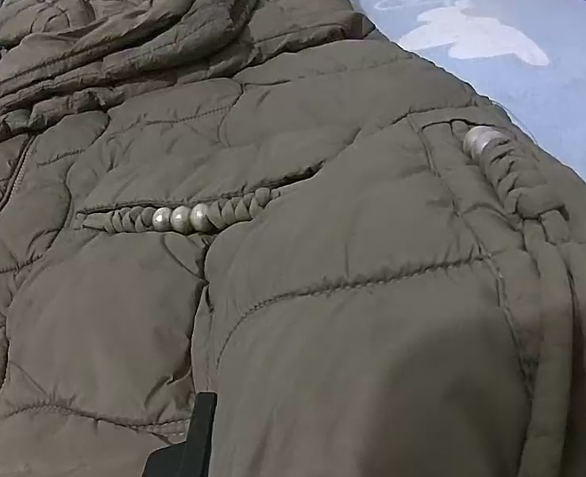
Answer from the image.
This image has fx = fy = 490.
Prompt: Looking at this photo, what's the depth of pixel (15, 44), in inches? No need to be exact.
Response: 14 inches

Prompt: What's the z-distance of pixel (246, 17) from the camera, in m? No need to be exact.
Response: 0.35 metres

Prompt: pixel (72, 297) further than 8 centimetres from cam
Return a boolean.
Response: True

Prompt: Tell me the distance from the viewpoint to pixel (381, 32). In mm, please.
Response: 389 millimetres

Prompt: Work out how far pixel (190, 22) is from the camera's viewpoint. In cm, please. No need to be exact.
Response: 32 centimetres

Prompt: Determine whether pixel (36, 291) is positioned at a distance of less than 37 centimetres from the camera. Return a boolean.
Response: True

